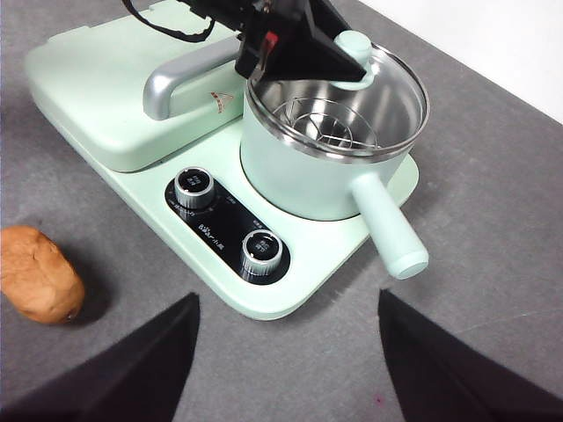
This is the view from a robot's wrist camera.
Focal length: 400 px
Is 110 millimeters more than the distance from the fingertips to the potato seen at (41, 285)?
nope

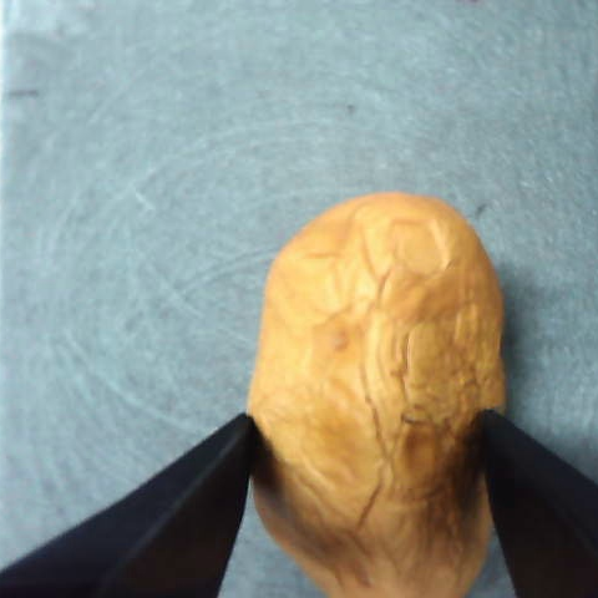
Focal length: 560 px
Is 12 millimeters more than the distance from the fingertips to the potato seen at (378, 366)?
nope

